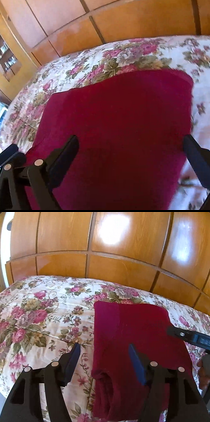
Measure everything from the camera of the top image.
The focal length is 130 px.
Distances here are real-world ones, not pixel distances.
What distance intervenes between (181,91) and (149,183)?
11.9cm

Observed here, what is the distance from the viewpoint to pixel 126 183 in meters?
0.107

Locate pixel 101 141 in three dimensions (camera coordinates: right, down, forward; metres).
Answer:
(-0.005, 0.042, 0.145)

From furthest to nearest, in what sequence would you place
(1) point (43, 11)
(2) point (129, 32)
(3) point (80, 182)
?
(1) point (43, 11) → (2) point (129, 32) → (3) point (80, 182)

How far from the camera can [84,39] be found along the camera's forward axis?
1.917 feet

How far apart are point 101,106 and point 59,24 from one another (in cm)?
62.7

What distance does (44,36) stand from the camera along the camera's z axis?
2.286ft

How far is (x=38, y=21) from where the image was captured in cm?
60.4

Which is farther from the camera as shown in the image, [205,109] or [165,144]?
[205,109]

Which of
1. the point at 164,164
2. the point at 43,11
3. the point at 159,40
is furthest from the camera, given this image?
the point at 43,11

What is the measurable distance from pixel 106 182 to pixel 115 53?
33.4cm

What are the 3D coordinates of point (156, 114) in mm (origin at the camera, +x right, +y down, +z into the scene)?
(57, 10, 136)

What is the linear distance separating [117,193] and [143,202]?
1.08 inches

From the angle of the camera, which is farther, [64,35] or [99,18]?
[64,35]

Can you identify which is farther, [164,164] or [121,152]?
[121,152]

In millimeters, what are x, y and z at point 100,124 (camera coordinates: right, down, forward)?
(-6, 24, 160)

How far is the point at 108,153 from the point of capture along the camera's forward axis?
0.133 m

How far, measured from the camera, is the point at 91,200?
10.9 cm

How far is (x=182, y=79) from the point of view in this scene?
156mm

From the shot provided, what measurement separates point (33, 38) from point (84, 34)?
526 mm

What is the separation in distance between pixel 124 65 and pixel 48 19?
59.9cm

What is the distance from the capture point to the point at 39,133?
0.214m

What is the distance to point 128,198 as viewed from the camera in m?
0.097
